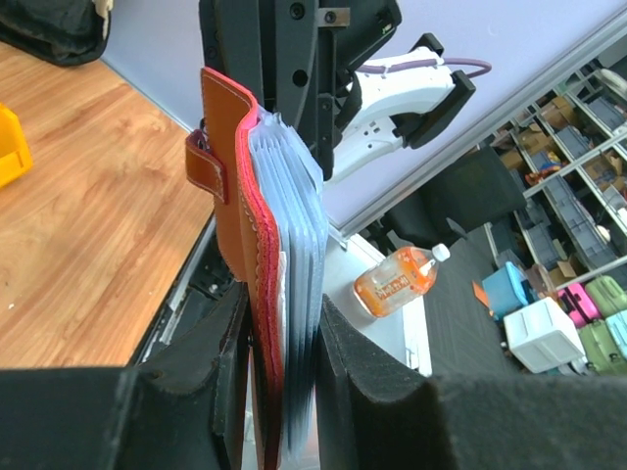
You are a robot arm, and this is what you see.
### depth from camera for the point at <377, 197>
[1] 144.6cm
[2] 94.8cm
2

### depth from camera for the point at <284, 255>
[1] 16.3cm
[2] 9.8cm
2

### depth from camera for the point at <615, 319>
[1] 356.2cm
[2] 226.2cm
1

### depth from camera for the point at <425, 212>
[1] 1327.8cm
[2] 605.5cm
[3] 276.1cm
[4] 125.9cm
3

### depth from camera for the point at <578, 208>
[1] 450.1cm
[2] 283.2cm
1

